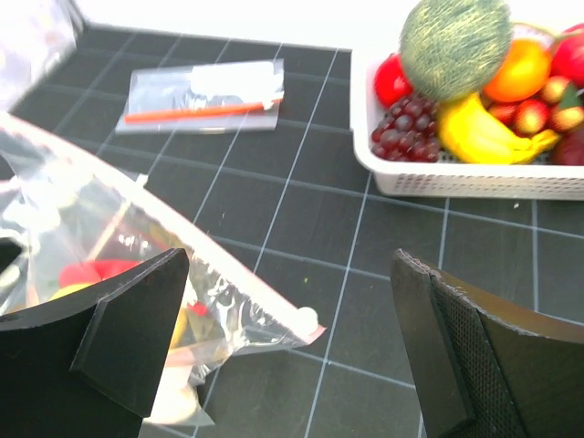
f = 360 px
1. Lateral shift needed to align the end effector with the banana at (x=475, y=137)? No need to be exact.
220 mm right
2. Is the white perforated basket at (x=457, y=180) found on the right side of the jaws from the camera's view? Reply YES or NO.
YES
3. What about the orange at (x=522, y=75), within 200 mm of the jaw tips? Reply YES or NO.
NO
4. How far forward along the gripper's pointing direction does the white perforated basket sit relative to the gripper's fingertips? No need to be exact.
207 mm
